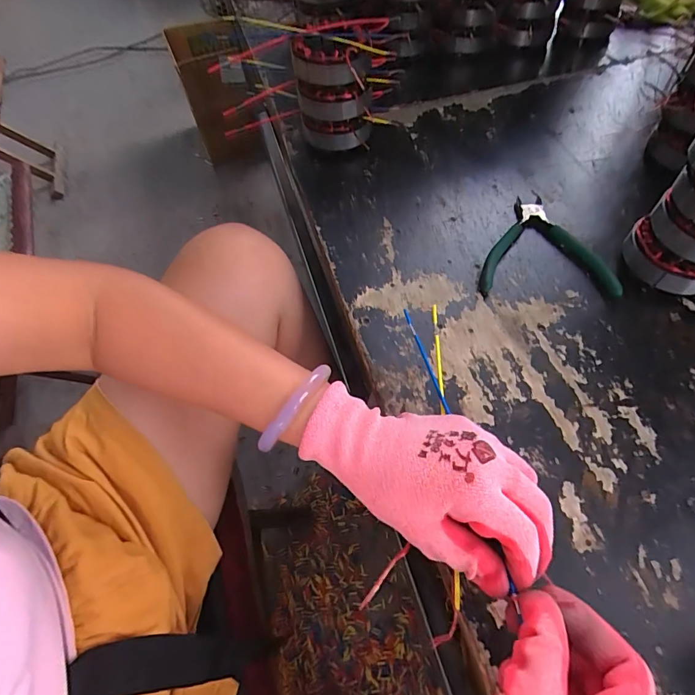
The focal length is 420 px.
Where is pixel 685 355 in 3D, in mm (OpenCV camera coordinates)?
(299, 7, 366)

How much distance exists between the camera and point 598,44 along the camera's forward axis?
650mm

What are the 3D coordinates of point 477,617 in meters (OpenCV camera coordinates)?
(0.083, 0.172, 0.273)

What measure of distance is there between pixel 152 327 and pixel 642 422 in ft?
1.25

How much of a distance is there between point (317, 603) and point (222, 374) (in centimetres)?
66.0

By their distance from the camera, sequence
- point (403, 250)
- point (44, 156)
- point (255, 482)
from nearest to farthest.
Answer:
point (403, 250) → point (255, 482) → point (44, 156)

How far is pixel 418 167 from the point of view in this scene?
0.52 meters

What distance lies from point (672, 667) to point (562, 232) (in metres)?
0.37

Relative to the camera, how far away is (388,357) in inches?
14.71

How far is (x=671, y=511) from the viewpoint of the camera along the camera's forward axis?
0.30 metres

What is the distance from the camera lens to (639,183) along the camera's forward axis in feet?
1.60

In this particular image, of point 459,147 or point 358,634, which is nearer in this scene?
point 459,147

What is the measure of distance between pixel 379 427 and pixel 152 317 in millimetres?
167

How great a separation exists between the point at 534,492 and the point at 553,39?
0.74 metres

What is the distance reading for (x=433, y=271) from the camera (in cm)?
42.8

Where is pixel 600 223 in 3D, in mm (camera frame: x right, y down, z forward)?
(281, -138, 458)

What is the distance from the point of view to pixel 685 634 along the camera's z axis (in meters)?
0.27

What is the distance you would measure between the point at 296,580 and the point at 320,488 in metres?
0.17

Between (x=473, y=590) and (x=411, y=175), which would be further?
(x=411, y=175)

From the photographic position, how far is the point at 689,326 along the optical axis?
0.38 metres

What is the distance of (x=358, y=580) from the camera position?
2.575 ft

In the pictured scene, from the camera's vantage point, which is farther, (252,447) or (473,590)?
(252,447)

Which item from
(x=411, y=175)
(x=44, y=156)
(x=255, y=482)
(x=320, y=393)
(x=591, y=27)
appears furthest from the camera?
(x=44, y=156)
